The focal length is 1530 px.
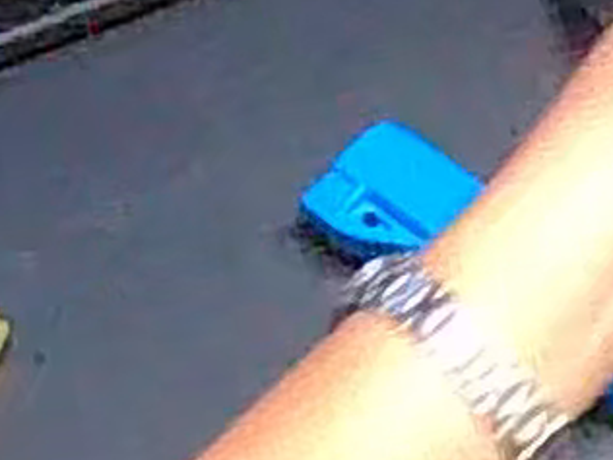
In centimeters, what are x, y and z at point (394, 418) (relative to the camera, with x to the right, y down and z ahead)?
(1.8, 3.8, 30.8)

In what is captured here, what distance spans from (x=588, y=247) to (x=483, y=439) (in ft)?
0.15

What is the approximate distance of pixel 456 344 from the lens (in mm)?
314

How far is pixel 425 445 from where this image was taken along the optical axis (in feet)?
1.01

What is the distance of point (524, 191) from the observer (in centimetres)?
32.5

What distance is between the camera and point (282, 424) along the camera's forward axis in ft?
1.01

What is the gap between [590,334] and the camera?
32.1 centimetres

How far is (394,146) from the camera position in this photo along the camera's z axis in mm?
449

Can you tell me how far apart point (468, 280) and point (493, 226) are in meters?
0.01

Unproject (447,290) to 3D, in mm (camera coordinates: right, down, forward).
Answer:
(29, 13, 318)

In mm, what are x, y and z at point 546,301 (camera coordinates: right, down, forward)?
(50, 15, 317)

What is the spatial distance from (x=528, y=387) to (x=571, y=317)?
1.8cm

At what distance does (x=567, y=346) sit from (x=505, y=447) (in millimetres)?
25

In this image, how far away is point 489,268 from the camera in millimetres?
319

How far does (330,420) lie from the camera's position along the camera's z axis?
0.31m

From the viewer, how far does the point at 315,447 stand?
305mm
